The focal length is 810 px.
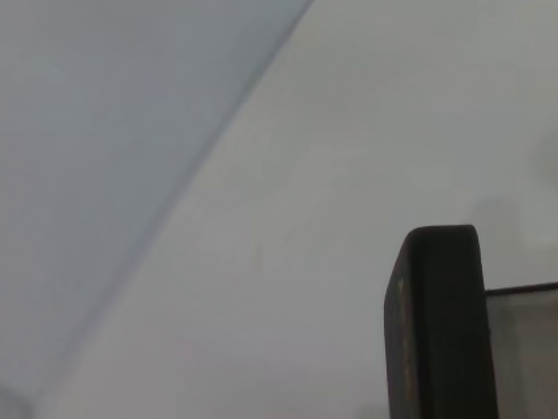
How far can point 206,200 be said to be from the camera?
50.2 centimetres

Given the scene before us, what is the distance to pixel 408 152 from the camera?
0.455 metres

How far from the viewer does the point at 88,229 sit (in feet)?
1.501

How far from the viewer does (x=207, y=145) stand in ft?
1.654

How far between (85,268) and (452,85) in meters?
0.234

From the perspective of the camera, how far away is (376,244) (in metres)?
0.446

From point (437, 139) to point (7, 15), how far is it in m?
0.235

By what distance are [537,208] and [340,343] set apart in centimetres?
12.3

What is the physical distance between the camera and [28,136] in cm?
39.1

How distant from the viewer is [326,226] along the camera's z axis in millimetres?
462

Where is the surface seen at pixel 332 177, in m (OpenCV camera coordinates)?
(0.031, -0.019, 0.471)

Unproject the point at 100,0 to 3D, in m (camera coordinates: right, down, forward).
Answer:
(-0.085, -0.099, 0.379)

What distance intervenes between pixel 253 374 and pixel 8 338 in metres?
0.137

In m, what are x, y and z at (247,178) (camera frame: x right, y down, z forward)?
(-0.019, -0.019, 0.495)

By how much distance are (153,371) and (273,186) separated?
5.04 inches

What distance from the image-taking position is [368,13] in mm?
487

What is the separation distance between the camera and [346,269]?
1.469ft

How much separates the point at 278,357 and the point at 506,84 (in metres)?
0.193
